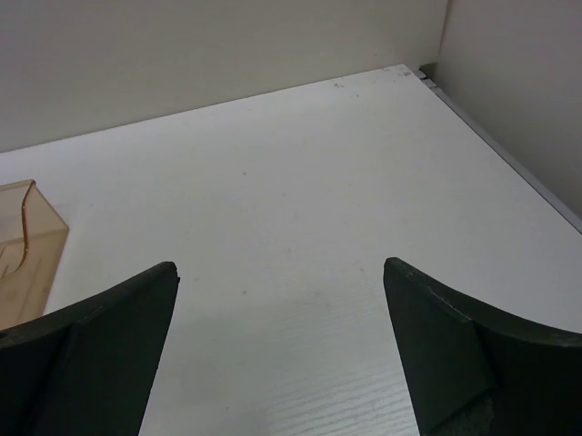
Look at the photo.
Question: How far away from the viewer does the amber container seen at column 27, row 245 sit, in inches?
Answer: 14.3

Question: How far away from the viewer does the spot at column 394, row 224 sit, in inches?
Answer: 13.0

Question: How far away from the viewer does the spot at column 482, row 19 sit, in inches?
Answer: 16.9

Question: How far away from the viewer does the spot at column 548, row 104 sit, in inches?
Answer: 14.3

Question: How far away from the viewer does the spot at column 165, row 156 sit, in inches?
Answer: 17.4

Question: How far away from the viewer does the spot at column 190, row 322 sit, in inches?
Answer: 11.2

